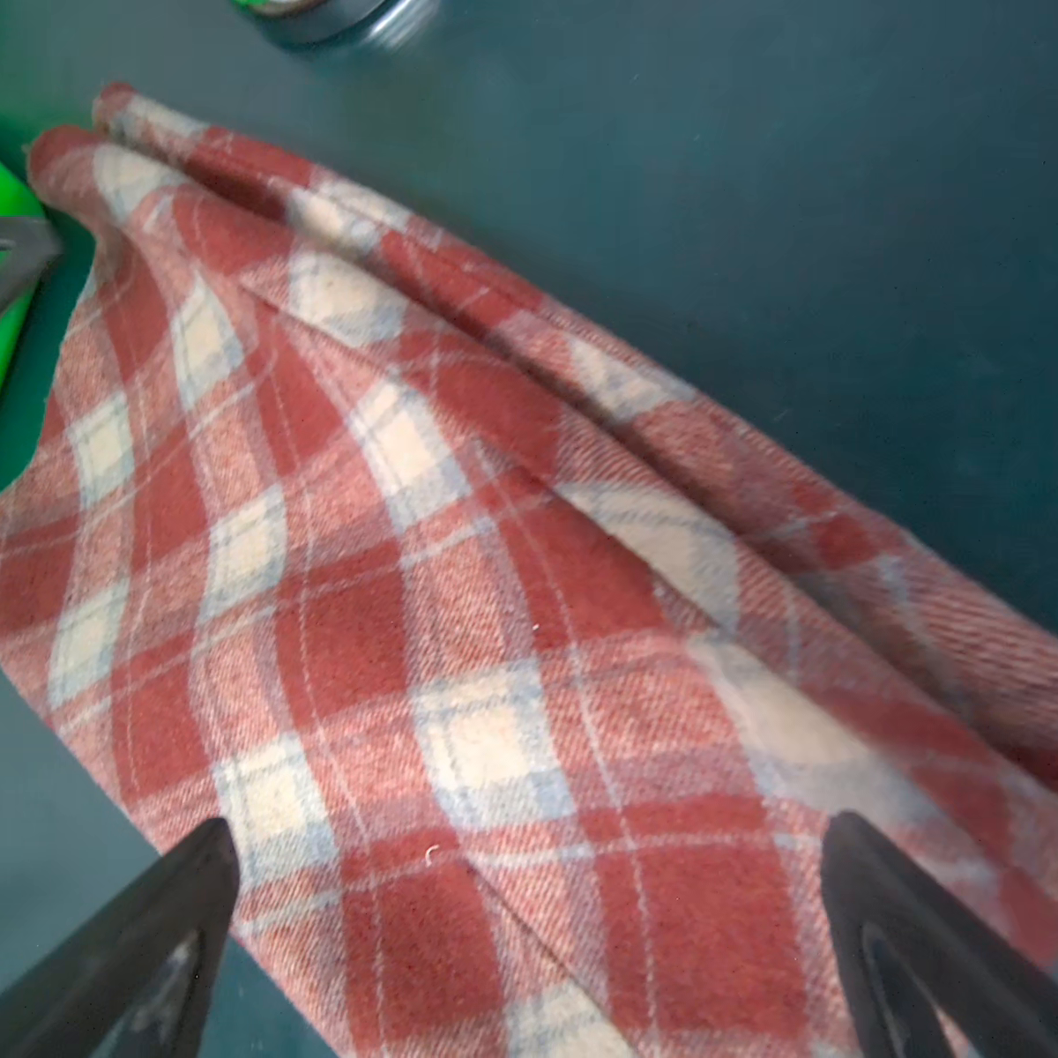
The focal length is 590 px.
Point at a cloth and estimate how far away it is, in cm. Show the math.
Position in the image: (434, 548)
Opposite edges: (270, 976), (670, 375)
Size in the image = √((670 - 270)² + (976 - 375)²) = 722 px
Real size ≈ 20.9 cm
Depth = focal length · real size / size in the image = 590 · 20.9 / 722 = 17.1 cm
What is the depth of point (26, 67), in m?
0.39
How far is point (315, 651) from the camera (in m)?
0.20
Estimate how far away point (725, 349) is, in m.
0.17
